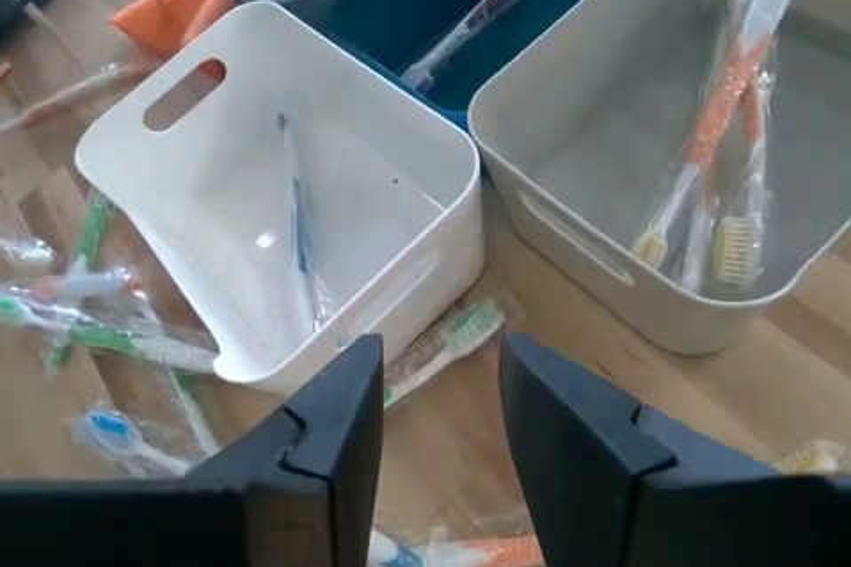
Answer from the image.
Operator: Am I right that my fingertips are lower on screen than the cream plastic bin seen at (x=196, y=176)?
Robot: yes
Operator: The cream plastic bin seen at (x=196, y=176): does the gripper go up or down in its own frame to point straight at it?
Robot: down
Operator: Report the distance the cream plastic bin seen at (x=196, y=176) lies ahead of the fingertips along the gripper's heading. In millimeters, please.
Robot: 261 mm
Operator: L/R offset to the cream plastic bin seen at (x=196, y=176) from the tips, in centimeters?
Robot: left: 13.7 cm
